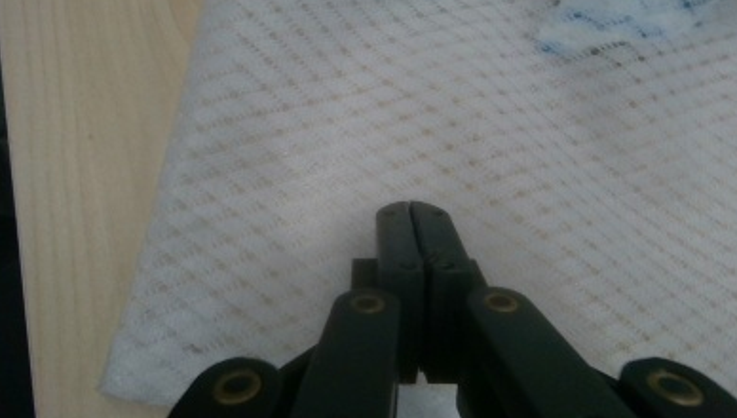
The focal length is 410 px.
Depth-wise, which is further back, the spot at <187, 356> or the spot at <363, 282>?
the spot at <187, 356>
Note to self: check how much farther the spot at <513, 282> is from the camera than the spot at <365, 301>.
~2.4 inches
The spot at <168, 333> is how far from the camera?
~4.8 inches
